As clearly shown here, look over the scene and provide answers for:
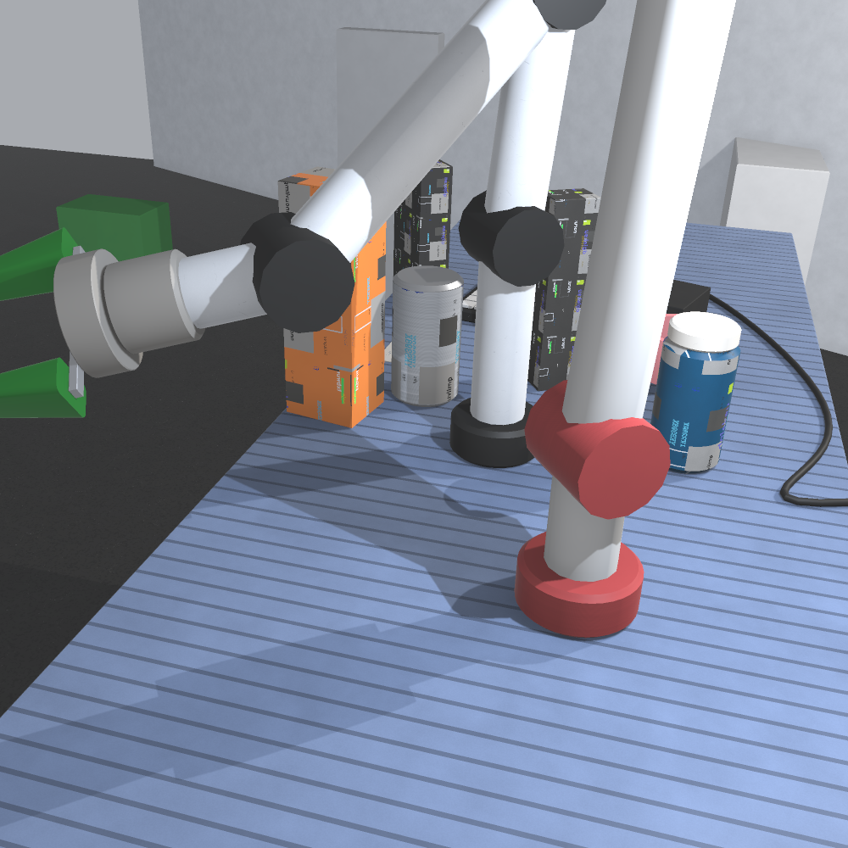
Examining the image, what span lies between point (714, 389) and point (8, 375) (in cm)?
52.8

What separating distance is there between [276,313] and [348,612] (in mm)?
204

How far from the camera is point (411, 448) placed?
2.786ft

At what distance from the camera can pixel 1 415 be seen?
61.9 centimetres

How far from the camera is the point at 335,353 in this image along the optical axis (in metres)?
0.851

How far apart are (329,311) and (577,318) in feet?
1.268

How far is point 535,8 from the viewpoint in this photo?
2.157 ft

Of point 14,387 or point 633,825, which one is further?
point 14,387

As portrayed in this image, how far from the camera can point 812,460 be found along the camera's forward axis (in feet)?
2.748

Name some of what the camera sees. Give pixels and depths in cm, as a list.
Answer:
- jar (695, 388): 78.2 cm

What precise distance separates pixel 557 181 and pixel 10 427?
237.6 centimetres

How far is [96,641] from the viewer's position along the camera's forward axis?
0.610 meters

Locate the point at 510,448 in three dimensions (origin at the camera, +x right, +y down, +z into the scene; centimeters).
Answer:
(7.3, 2.0, 81.0)

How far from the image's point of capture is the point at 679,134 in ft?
1.640

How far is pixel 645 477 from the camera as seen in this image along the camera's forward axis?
1.921 feet

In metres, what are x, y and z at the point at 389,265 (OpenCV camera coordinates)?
(-0.113, -0.525, 3.176)

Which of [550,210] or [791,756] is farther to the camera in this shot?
[550,210]

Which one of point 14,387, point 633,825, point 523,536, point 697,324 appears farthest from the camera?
point 697,324
